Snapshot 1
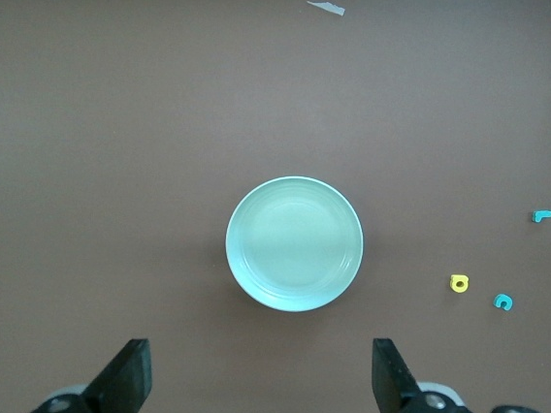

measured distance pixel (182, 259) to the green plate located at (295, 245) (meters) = 0.172
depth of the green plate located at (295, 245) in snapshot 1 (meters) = 0.563
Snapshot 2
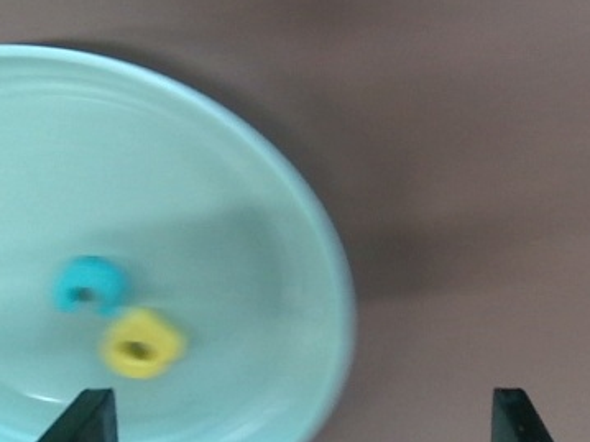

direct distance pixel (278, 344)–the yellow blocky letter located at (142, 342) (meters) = 0.053
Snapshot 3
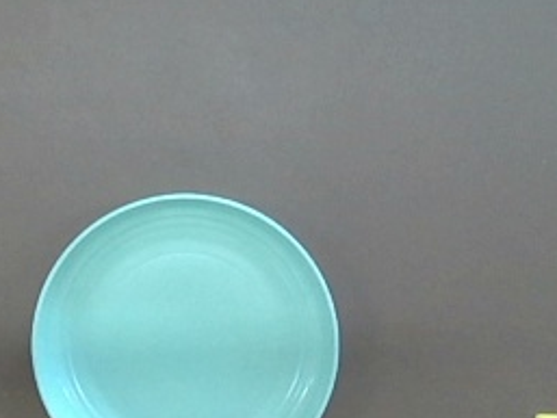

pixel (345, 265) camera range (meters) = 0.569
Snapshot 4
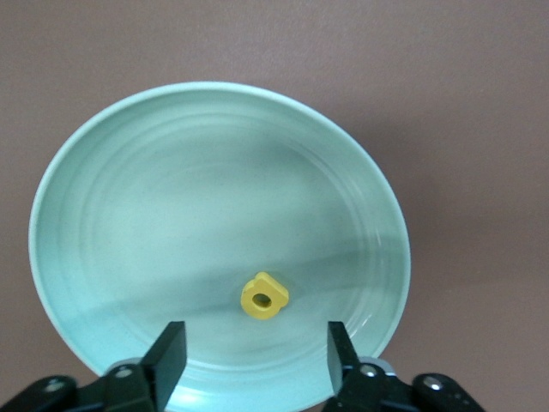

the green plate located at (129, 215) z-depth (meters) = 0.186
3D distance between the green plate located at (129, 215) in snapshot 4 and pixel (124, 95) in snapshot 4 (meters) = 0.064
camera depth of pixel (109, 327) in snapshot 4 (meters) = 0.199
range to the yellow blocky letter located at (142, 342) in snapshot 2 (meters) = 0.257
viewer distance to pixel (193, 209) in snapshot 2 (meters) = 0.234
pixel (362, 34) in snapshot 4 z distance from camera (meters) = 0.159
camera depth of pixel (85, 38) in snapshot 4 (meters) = 0.161
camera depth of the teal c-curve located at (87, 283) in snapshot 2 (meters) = 0.242
